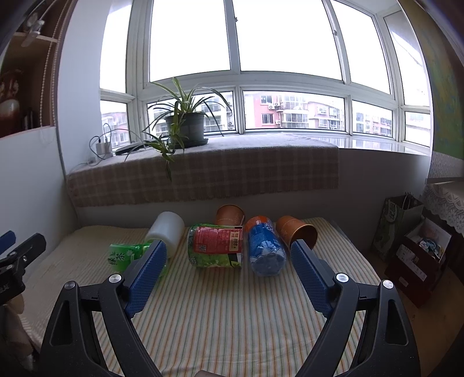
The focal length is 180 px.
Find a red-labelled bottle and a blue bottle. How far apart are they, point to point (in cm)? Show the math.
Red-labelled bottle: at (216, 245), depth ≈ 29.1 cm
Blue bottle: at (265, 251), depth ≈ 27.5 cm
Gap in the image plane ≈ 8.1 cm
Depth gap = 29.1 − 27.5 = 1.6 cm
Straight-line distance = √(gap in the image plane² + depth gap²) = √(8.1² + 1.6²) = 8.3 cm
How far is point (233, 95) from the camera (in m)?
1.069
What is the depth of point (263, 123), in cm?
115.5
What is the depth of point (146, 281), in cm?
7.8
